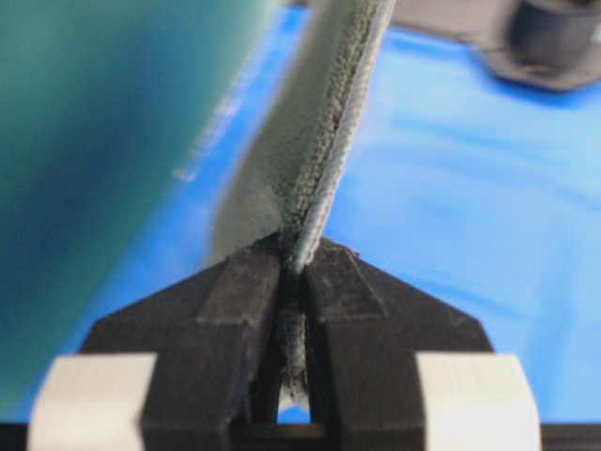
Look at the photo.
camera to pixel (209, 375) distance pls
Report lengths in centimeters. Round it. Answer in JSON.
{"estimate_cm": 9}
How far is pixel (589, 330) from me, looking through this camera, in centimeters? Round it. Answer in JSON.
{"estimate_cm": 57}
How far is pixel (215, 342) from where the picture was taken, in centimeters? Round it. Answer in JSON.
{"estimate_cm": 9}
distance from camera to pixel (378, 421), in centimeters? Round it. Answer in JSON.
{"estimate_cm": 8}
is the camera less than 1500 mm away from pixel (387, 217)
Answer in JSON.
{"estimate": true}
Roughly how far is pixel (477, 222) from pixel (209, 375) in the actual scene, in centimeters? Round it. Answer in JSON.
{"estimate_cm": 59}
